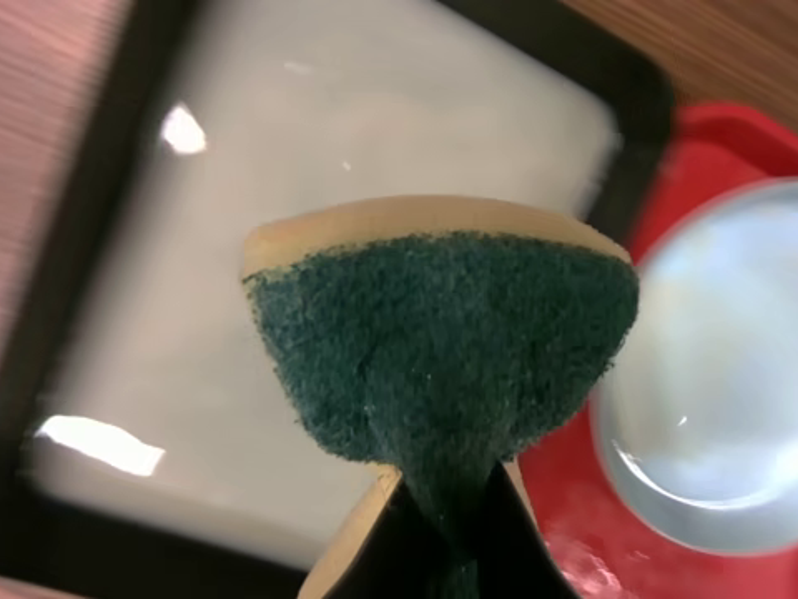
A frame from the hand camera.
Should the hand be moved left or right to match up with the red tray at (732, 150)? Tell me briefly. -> Right.
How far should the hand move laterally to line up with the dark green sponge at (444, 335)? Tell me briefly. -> Around 0.1 cm to the left.
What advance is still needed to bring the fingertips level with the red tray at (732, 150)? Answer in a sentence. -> The red tray at (732, 150) is 18.0 cm ahead.
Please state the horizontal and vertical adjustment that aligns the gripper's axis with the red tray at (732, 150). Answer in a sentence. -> Move the gripper 12.6 cm to the right and 2.6 cm up.
